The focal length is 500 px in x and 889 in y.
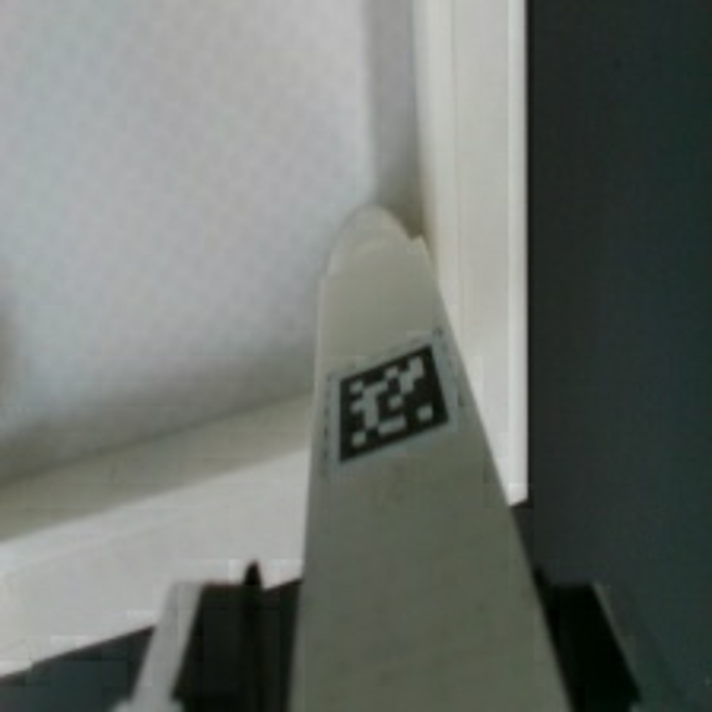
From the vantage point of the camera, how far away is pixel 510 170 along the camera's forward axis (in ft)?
0.50

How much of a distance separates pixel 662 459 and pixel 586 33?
10.7 cm

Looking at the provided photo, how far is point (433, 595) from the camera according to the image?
7.9cm

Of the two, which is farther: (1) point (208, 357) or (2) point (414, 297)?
(1) point (208, 357)

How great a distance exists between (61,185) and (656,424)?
0.747ft

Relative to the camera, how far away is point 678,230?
191 mm

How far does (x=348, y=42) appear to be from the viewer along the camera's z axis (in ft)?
0.54

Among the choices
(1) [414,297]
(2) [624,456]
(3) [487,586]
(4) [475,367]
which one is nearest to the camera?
(3) [487,586]

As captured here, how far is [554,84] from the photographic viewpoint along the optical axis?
0.17 m

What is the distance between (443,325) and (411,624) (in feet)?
0.17

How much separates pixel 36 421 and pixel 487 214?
0.16m

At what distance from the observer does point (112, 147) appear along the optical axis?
0.533 ft

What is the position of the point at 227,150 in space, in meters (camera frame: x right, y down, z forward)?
(-0.044, -0.037, 0.166)

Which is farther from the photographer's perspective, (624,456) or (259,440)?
(624,456)

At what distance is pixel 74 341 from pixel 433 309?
12.7 cm

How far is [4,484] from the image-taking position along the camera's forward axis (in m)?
0.18

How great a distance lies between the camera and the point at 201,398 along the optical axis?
0.18m

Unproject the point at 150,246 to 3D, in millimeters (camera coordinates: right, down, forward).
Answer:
(-71, -20, 170)

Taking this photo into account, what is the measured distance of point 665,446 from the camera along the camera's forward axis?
8.27 inches

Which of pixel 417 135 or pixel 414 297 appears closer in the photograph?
pixel 414 297

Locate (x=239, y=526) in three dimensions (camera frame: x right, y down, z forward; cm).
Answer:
(-4.0, 3.3, 16.6)

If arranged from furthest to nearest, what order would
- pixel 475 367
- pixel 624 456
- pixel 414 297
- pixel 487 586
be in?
pixel 624 456 → pixel 475 367 → pixel 414 297 → pixel 487 586

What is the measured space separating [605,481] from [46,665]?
23.3 centimetres
